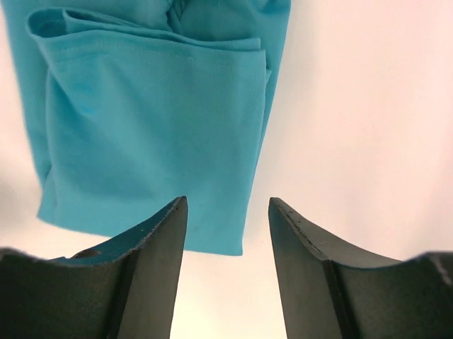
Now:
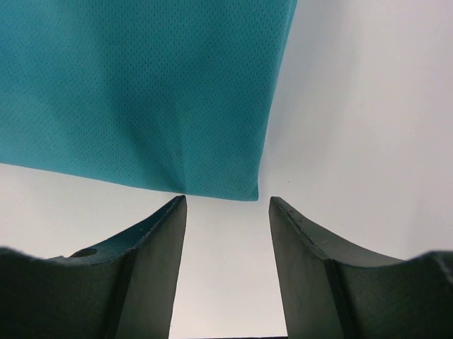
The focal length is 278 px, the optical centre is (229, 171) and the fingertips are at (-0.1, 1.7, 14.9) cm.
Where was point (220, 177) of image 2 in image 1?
[219, 239]
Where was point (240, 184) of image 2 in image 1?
[231, 243]
